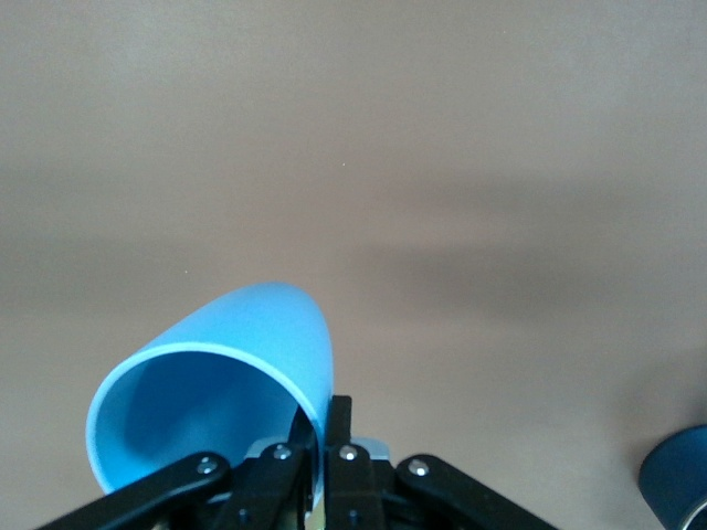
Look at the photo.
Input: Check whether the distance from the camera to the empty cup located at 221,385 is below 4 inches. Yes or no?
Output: No.
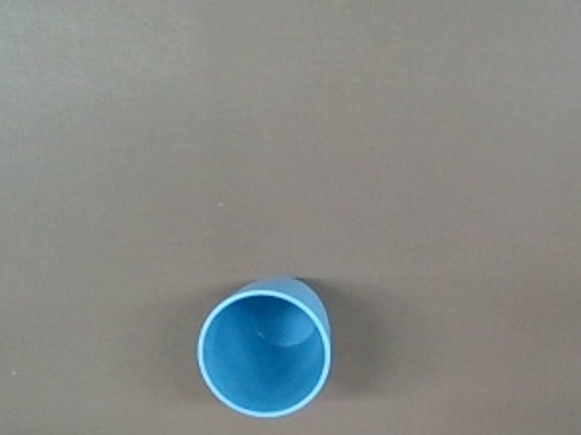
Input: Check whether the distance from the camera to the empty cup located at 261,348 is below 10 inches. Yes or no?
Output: No.
